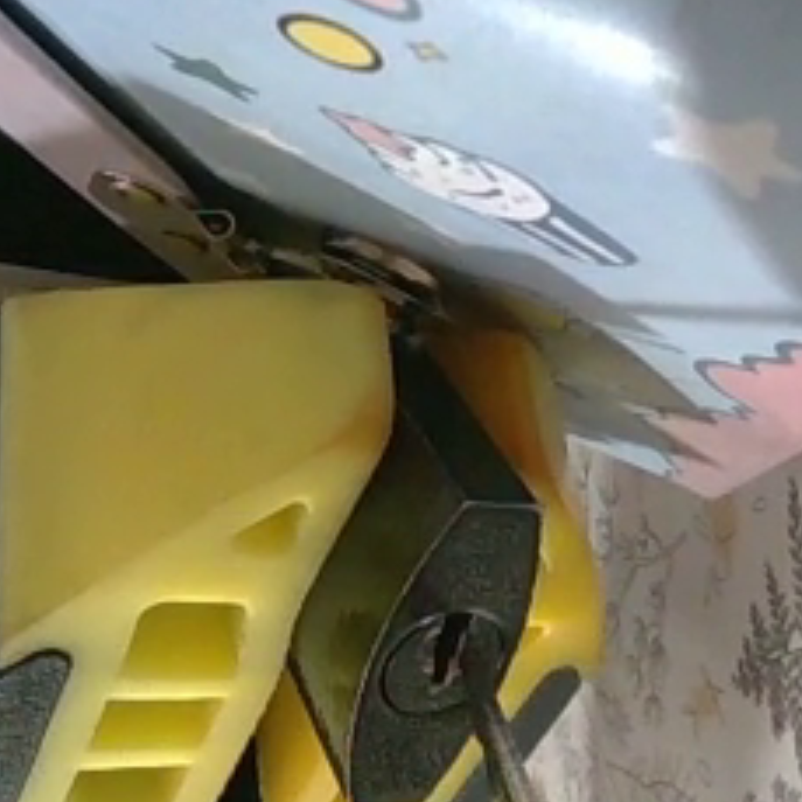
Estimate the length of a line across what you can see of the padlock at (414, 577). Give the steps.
True size ≈ 1.8 cm
Edges: (331, 550), (528, 615)
Size in pixels = sqrt((528 - 331)^2 + (615 - 550)^2) = 207 px
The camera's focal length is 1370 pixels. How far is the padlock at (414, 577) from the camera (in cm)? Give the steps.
Depth = focal length * true size / size in pixels = 1370 * 1.8 / 207 = 11.9 cm
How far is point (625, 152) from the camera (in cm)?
6.8
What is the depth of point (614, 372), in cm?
11.8
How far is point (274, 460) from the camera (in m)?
0.108
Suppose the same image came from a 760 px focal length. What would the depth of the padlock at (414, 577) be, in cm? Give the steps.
Depth = focal length * true size / size in pixels = 760 * 1.8 / 207 = 6.6 cm
